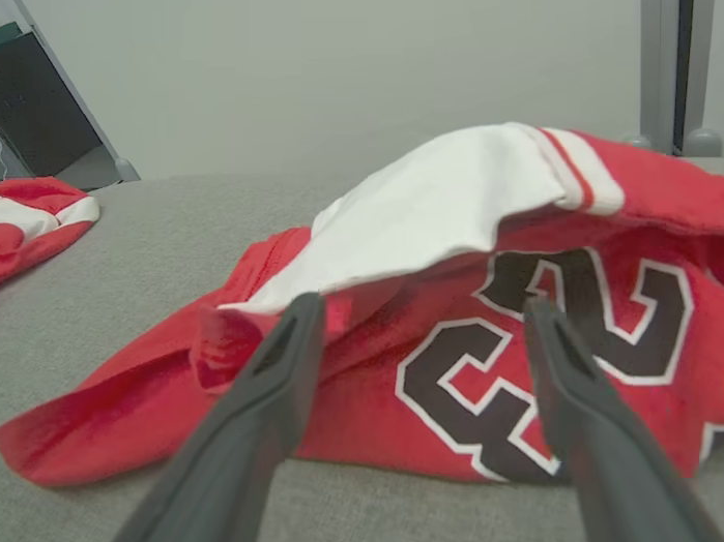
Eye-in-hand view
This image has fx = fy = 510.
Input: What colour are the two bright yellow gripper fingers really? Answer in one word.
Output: Grey
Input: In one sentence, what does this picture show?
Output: A gripper with two grey fingers is over a crumpled red and white garment with black markings, lying on a grey fabric-like surface.
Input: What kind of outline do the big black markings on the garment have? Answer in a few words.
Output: A white outline
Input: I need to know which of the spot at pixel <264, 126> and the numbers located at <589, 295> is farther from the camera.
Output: The spot at pixel <264, 126>
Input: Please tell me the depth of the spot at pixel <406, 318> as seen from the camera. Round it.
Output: ~18 cm
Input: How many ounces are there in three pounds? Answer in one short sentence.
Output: There are 48 ounces in three pounds.
